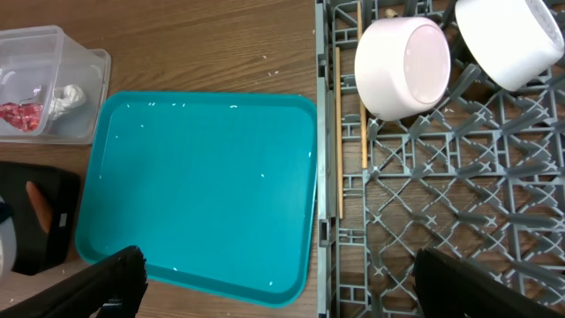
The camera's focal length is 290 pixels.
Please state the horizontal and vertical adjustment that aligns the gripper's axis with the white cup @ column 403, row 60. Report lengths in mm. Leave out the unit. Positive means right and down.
[120, -42]

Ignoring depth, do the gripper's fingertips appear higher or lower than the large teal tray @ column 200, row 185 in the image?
lower

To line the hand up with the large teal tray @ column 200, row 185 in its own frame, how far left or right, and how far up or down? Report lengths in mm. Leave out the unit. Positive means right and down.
[-129, 160]

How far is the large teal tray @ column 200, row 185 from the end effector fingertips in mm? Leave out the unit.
387

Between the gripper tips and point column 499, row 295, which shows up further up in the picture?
the gripper tips

